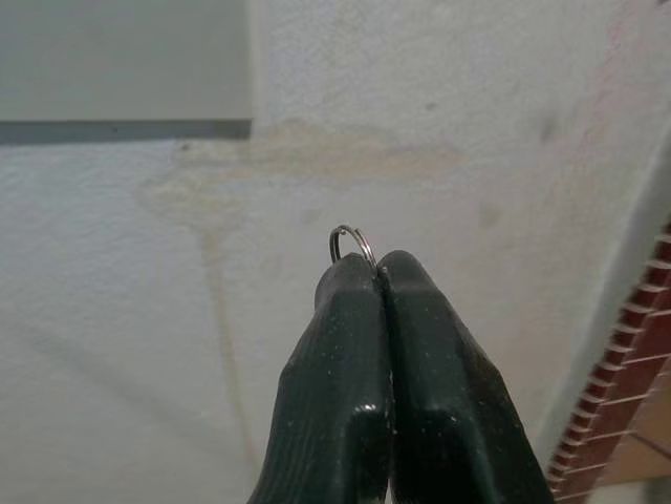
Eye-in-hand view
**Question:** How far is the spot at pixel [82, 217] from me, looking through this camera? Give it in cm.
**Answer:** Maybe 22.7 cm.

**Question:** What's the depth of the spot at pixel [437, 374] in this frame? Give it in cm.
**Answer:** I'd estimate 6.0 cm.

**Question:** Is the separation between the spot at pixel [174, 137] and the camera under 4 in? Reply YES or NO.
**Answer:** NO.

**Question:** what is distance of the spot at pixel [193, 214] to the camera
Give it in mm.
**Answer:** Roughly 234 mm.

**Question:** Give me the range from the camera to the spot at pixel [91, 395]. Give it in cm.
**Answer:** Maybe 29.3 cm.

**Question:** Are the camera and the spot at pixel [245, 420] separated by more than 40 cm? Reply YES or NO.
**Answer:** NO.

